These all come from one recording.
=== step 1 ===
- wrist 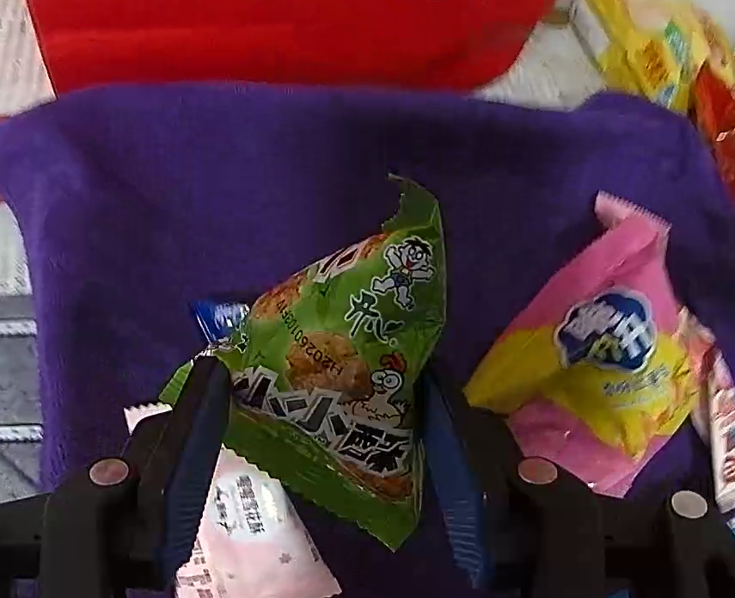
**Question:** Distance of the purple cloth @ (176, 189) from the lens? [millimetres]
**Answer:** approximately 182 mm

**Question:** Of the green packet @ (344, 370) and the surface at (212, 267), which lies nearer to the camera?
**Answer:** the green packet @ (344, 370)

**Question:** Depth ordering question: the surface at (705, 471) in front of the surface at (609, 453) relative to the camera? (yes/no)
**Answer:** no

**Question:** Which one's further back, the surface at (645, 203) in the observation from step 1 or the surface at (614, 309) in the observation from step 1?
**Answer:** the surface at (645, 203) in the observation from step 1

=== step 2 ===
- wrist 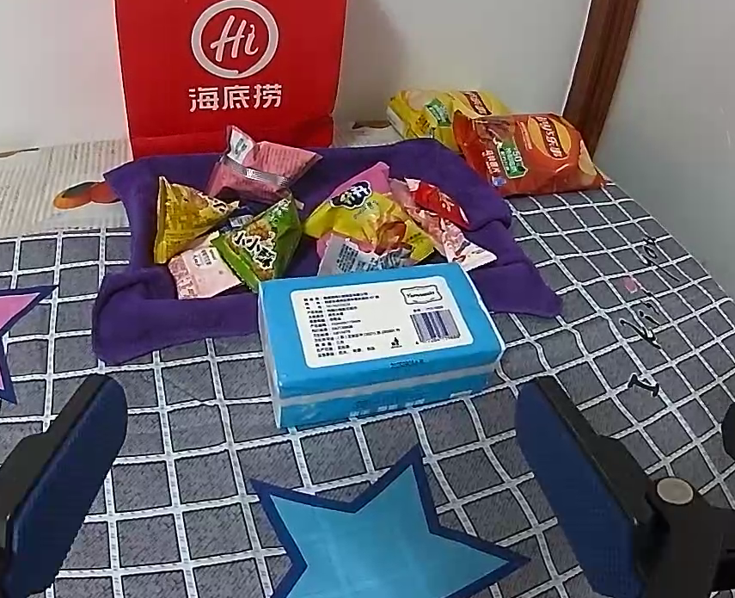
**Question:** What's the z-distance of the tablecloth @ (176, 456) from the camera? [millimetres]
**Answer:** approximately 320 mm

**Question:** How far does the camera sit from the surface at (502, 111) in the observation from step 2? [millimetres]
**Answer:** approximately 668 mm

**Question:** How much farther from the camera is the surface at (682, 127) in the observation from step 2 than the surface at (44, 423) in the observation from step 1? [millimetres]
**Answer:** 524 mm

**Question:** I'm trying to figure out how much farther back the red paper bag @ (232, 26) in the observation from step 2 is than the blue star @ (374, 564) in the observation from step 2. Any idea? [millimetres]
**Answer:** approximately 148 mm

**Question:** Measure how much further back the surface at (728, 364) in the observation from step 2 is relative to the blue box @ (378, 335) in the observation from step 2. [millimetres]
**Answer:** approximately 91 mm

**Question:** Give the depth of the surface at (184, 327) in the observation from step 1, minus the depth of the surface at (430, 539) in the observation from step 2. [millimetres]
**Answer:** -131 mm

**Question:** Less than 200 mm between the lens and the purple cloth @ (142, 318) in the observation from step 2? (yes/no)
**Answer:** no

